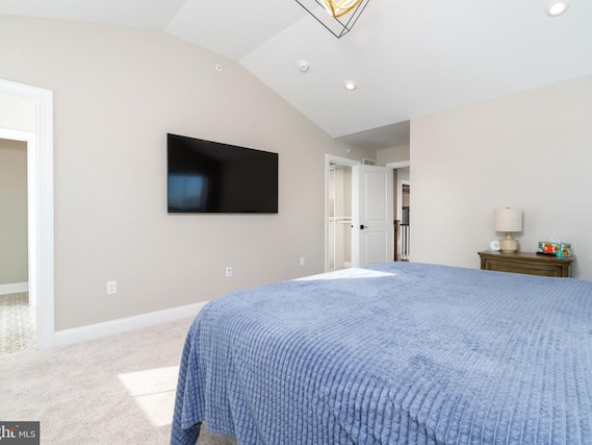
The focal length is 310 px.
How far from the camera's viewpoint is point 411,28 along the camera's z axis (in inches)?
108

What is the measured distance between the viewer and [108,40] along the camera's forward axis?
2.71 metres

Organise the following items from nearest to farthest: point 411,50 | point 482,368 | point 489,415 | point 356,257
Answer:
point 489,415
point 482,368
point 411,50
point 356,257

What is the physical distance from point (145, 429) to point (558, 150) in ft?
12.7

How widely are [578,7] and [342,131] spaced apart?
274cm

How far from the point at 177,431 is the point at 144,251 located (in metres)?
2.03

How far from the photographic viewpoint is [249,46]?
10.9ft

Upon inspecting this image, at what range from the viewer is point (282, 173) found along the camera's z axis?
13.6ft

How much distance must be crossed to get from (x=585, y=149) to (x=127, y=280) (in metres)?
4.29

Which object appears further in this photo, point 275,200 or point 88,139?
point 275,200

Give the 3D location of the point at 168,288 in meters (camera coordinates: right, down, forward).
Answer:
(-1.26, 0.65, 3.11)

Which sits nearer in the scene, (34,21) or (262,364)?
(262,364)

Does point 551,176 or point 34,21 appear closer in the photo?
point 34,21

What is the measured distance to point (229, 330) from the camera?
1106 millimetres

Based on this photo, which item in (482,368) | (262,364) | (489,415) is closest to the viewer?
(489,415)

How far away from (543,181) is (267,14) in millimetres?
3043

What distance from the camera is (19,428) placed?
1.54m

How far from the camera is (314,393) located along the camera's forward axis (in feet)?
2.67

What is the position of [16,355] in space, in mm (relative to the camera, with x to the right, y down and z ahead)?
(-2057, 979, 2334)

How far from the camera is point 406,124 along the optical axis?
420 cm

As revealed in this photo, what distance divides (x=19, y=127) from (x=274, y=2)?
3.02 m

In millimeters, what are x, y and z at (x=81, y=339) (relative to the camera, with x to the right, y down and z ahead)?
(-1761, 958, 2601)

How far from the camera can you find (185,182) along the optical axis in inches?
124
